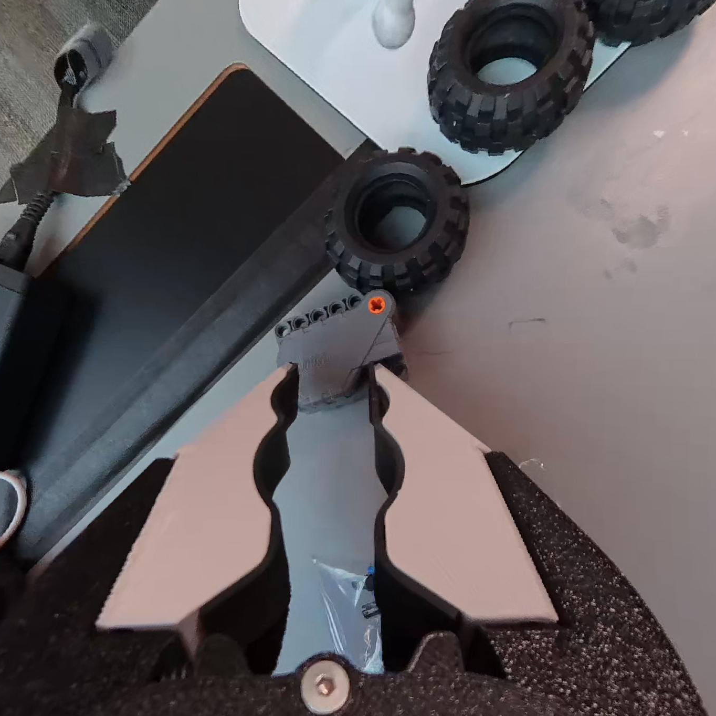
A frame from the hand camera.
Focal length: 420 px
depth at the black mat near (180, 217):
218 millimetres
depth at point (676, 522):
144 millimetres
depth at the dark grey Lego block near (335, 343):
161 millimetres
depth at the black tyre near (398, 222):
190 millimetres
